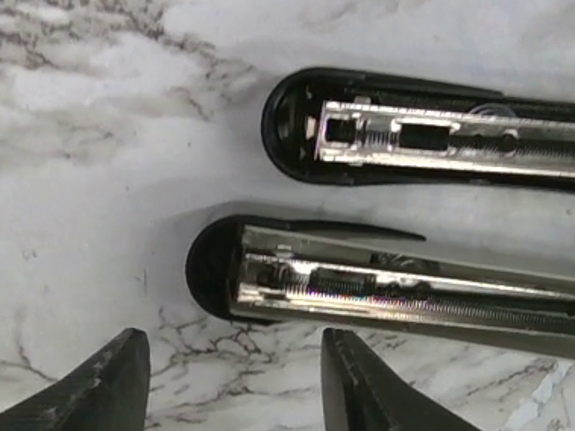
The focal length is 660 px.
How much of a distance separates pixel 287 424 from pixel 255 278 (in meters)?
0.062

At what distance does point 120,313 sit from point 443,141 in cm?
9.9

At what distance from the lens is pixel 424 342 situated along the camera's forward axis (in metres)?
0.201

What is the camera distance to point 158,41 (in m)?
0.169

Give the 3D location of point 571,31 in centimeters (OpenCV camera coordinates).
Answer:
(7.8, -5.0, 18.5)

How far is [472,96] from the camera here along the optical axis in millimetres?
159

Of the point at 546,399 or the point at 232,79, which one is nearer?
the point at 232,79

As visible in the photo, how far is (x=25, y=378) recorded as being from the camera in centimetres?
18.5

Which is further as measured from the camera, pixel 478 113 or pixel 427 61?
pixel 427 61

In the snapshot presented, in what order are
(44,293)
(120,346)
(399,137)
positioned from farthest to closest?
(44,293) > (399,137) > (120,346)

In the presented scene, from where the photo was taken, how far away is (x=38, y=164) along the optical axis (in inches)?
6.77

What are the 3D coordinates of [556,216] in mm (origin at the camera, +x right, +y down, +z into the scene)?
(80, 1, 197)

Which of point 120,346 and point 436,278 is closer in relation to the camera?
point 120,346

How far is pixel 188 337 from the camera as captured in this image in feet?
0.621

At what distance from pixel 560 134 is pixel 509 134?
13 mm

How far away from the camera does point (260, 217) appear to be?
178 mm

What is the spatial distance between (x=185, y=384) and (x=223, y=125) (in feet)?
0.253

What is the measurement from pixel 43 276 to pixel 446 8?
0.429ft

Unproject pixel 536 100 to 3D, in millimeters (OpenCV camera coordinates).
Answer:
(60, -27, 161)

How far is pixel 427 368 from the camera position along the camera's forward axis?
20.4 cm

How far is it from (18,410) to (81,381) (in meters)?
0.015

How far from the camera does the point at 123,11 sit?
0.166 metres

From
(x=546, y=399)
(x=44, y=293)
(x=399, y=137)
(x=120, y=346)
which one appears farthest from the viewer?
(x=546, y=399)
